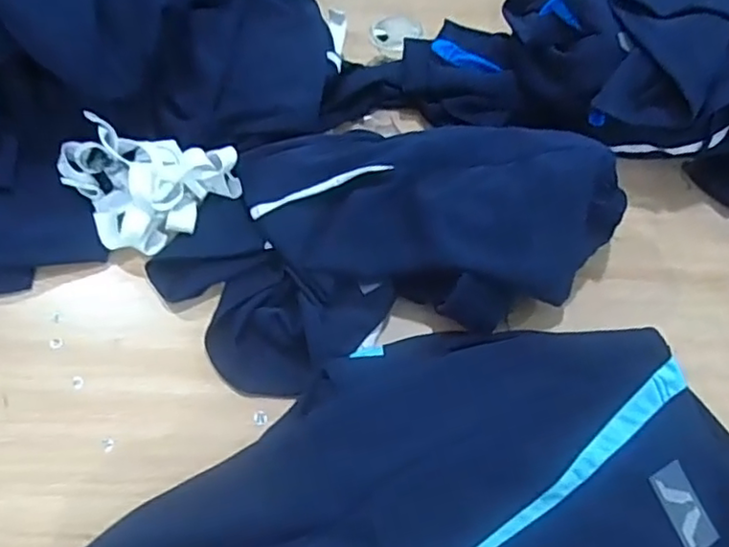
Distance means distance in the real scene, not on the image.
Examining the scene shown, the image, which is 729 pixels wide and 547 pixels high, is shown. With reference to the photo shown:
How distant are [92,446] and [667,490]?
417 millimetres

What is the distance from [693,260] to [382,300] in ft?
0.906

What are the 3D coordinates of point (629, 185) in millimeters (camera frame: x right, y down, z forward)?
(253, -84, 597)

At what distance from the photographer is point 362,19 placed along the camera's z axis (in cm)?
74.4

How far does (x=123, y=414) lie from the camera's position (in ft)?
1.611

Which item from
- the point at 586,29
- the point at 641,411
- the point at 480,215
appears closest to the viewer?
the point at 641,411

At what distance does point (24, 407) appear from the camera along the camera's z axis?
0.496 metres

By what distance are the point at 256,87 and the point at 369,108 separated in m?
0.117

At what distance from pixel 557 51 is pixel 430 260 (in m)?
0.242

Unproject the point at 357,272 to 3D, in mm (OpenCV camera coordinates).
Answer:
(-6, -1, 515)

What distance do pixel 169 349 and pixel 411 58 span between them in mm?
376

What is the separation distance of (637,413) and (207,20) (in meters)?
0.507

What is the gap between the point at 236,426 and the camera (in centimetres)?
48.2

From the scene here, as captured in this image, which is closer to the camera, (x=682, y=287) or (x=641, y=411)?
(x=641, y=411)

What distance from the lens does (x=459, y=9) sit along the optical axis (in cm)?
73.9

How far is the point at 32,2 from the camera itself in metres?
0.477

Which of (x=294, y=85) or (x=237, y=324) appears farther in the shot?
(x=294, y=85)

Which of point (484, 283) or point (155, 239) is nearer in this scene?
point (484, 283)

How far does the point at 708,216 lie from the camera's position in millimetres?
571

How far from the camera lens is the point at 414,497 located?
0.416 metres

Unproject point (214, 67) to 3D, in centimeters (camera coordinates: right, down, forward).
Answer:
(-14.2, -19.5, 60.0)

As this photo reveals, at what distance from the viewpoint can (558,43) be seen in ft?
1.939

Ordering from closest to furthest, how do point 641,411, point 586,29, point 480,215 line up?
point 641,411, point 480,215, point 586,29
